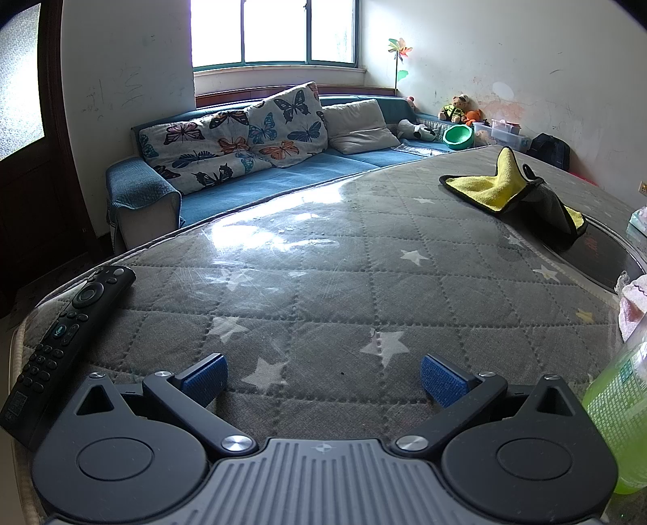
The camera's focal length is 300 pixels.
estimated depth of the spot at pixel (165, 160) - 1219 millimetres
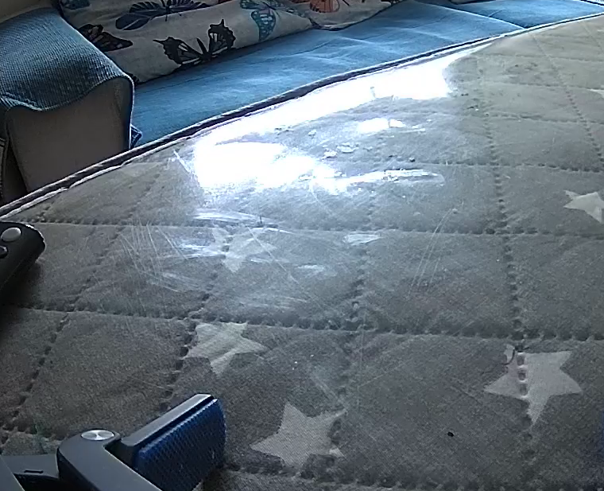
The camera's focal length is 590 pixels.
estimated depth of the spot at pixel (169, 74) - 1326 millimetres
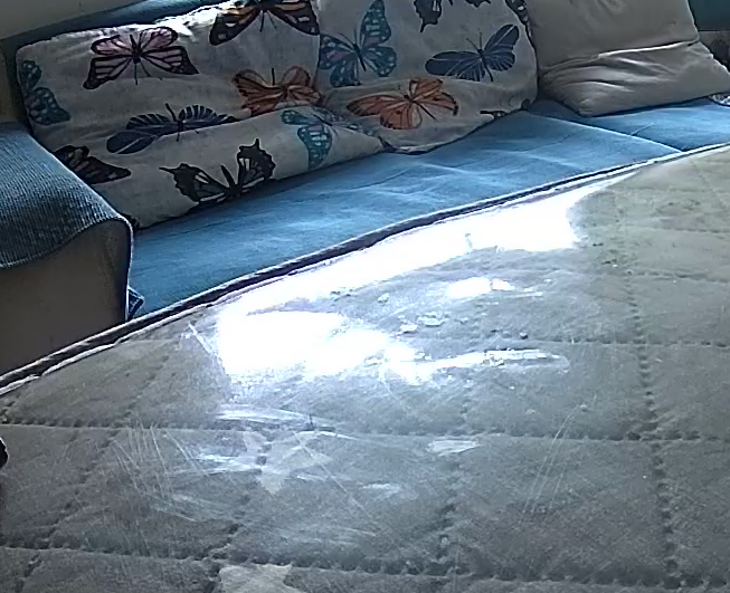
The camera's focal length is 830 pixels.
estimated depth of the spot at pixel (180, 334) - 320 millimetres
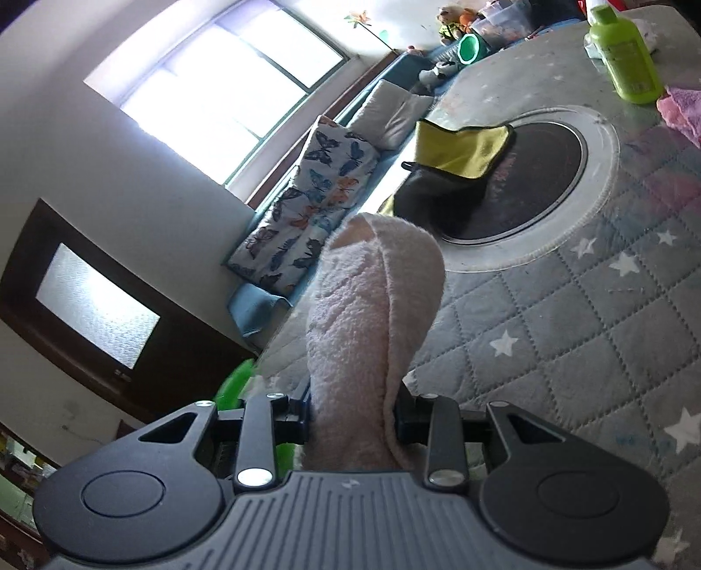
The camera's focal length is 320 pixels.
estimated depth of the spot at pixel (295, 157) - 2219 millimetres
